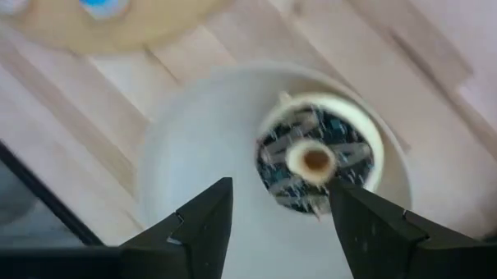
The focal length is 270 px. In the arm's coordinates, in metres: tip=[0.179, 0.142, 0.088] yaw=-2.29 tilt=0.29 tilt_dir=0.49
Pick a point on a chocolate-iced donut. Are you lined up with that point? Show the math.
Chocolate-iced donut: at (316, 160)
Spot straight below the gripper: (305, 153)
Offset right in the image ≈ 0.007 m
Offset up in the image ≈ -0.005 m
Image right, in the arm's axes = (cos(yaw), sin(yaw)) = (cos(-2.29), sin(-2.29)) = (-0.659, -0.752)
Image up, in the arm's axes = (-sin(yaw), cos(yaw)) = (0.752, -0.659)
Move = offset right · image right + offset up · image up = 0.007 · (-0.659, -0.752) + (-0.005) · (0.752, -0.659) = (-0.008, -0.002) m
New position = tip + move = (0.179, 0.142) + (-0.008, -0.002) = (0.171, 0.140) m
Length of the move = √((-0.008)² + (-0.002)²) = 0.008 m
Lined up (within 0.02 m)? 0.008 < 0.02, so yes
